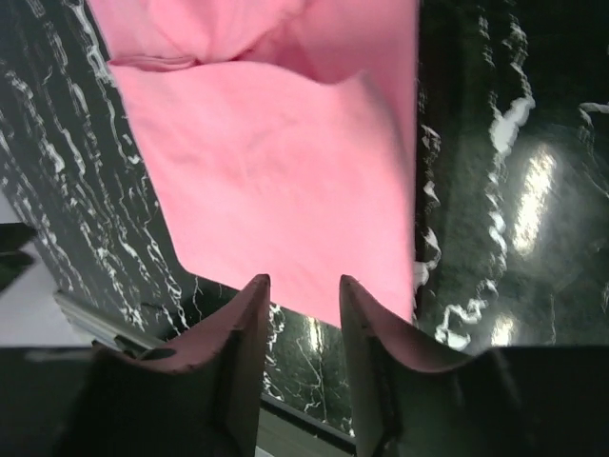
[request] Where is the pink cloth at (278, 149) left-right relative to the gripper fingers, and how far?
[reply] Left by 1.7 centimeters
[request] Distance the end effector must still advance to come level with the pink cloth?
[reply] 11.2 centimeters
